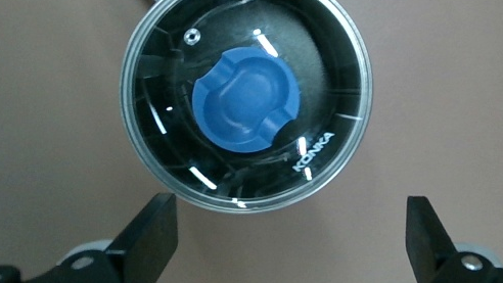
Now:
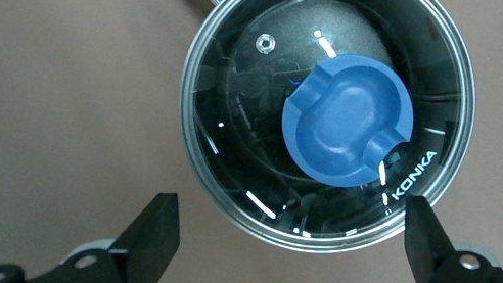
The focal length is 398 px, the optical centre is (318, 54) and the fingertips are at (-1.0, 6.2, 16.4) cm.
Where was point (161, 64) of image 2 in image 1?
[117, 52]
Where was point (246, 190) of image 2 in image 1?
[191, 166]
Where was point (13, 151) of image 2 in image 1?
out of view
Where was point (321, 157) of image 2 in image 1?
[225, 128]
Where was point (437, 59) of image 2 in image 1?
[347, 57]
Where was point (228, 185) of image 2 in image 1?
[172, 161]
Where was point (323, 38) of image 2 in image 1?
[262, 35]
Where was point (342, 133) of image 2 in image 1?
[244, 110]
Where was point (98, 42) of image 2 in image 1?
[63, 31]
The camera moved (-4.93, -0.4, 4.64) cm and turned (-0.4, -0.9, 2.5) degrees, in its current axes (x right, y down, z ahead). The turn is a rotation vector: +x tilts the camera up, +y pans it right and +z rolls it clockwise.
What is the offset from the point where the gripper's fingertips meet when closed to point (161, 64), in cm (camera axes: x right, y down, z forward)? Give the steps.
Same point in image 1: (117, 52)
Lens distortion: small
Corrected for the turn = (117, 52) rotated by (0.4, 0.9, -2.5) degrees = (125, 58)
Disparity in x = 125 - 161 = -36 px
Pixels from centre = 125 - 318 = -193 px
Depth = (focal length * move right - pixels from centre * move ahead) / disparity = (398 * (-4.93) - (-193) * 4.64) / (-36) = (-1962.14 - (-895.52)) / (-36) = -1066.62 / (-36) = 29.6 cm
Right of the camera = (x - centre x) * depth / focal length = (161 - 318) * 29.6 / 398 = -11.7 cm
Down from the camera = (y - centre y) * depth / focal length = (64 - 54) * 29.6 / 398 = 0.7 cm
From the fingertips = (right, down, depth) - fingertips = (-11.7, 0.7, 29.6) - (-1.0, 6.2, 16.4) = (-10.7, -5.5, 13.2) cm
Between the fingers? no
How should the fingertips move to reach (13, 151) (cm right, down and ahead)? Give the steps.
Same point in image 1: out of view, so can't triangulate
Depth ~ 28.3 cm
Right of the camera ~ -21.9 cm
Down from the camera ~ 7.0 cm
From the fingertips = (right, down, depth) - fingertips = (-21.9, 7.0, 28.3) - (-1.0, 6.2, 16.4) = (-20.9, 0.8, 11.9) cm
Between the fingers? no
